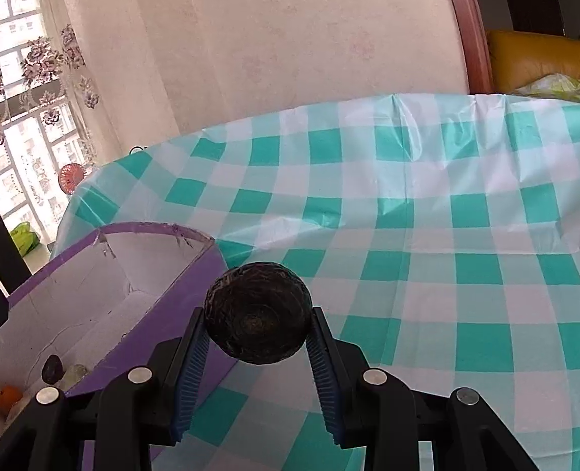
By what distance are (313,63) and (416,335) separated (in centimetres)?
79.7

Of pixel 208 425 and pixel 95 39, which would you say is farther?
pixel 95 39

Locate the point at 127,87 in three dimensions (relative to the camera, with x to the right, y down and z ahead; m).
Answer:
(-0.521, -0.491, 0.847)

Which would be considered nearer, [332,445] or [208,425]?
[332,445]

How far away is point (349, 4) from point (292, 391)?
34.20 inches

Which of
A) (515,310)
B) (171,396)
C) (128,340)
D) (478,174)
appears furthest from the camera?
(478,174)

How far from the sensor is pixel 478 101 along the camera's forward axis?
0.385 metres

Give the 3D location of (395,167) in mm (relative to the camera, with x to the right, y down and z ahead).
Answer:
(164, -103, 456)

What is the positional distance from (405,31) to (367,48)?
0.120 metres

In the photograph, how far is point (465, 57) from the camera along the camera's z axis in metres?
0.606

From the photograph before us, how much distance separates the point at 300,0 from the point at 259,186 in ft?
2.017

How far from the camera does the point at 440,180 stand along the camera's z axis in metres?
0.432

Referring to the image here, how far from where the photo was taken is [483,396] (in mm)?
192

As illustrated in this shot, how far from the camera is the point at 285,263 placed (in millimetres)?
423

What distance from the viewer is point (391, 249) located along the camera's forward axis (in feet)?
1.286

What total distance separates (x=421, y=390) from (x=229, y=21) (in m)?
1.054

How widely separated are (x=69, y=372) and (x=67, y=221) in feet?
0.749

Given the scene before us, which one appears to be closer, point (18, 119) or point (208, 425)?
point (208, 425)

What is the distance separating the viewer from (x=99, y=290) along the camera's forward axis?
1.276 ft

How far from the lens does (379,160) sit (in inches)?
18.17

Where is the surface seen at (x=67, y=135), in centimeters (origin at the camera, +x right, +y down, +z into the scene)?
(-97.1, -45.4, 108.0)

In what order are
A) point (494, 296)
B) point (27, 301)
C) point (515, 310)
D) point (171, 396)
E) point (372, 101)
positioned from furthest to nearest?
1. point (372, 101)
2. point (27, 301)
3. point (494, 296)
4. point (515, 310)
5. point (171, 396)

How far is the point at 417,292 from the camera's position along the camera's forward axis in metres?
0.314
